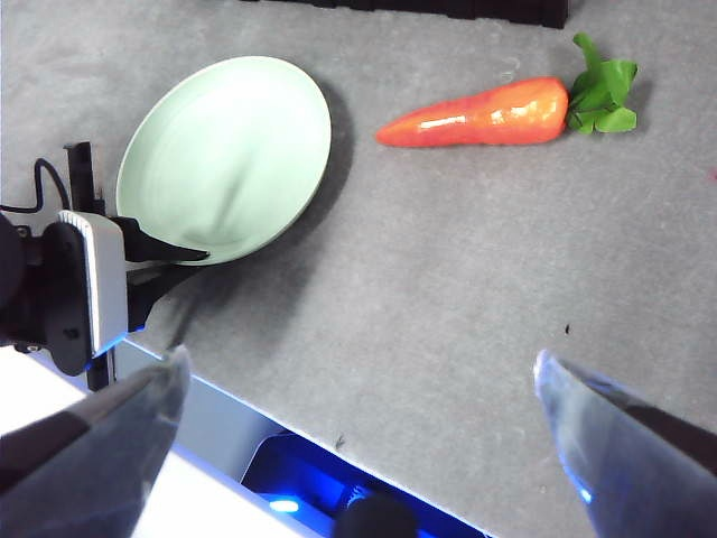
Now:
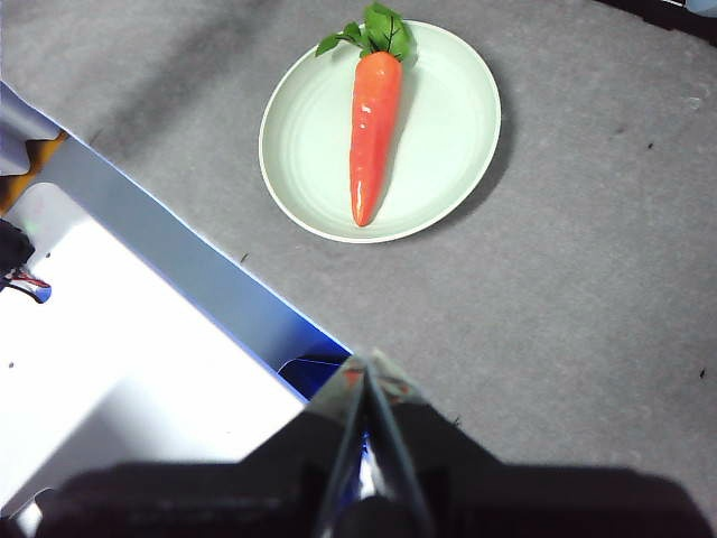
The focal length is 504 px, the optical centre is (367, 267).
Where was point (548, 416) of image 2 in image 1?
[424, 413]
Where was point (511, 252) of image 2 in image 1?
[366, 257]
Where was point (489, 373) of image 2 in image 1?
[361, 383]
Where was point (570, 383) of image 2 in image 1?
[440, 373]
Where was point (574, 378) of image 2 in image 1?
[442, 367]
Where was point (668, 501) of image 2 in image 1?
on the gripper
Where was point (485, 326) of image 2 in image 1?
[352, 336]
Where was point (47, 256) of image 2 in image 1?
out of view
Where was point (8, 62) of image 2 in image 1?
out of view
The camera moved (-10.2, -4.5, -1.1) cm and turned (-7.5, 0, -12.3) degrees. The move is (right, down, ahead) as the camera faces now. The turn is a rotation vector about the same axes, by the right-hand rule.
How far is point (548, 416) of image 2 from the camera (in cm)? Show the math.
Match in image 1: (424, 413)
Lens distortion: small
Corrected for the turn = (424, 413) rotated by (7.5, 0, 12.3) degrees = (398, 353)
Parallax in x = 398 − 548 = -150 px
Pixels from centre = 398 − 367 = 31 px
Depth = (focal length × move right − pixels from centre × move ahead) ÷ parallax = (504 × (-10.2) − 31 × (-1.1)) ÷ (-150) = (-5140.8 − (-34.1)) ÷ (-150) = -5106.7 ÷ (-150) = 34.0 cm
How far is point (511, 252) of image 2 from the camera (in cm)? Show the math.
Match in image 1: (366, 257)
Lens distortion: small
Corrected for the turn = (366, 257) rotated by (7.5, 0, 12.3) degrees = (375, 191)
Parallax in x = 375 − 511 = -136 px
Pixels from centre = 375 − 367 = 8 px
Depth = (focal length × move right − pixels from centre × move ahead) ÷ parallax = (504 × (-10.2) − 8 × (-1.1)) ÷ (-136) = (-5140.8 − (-8.8)) ÷ (-136) = -5132 ÷ (-136) = 37.7 cm
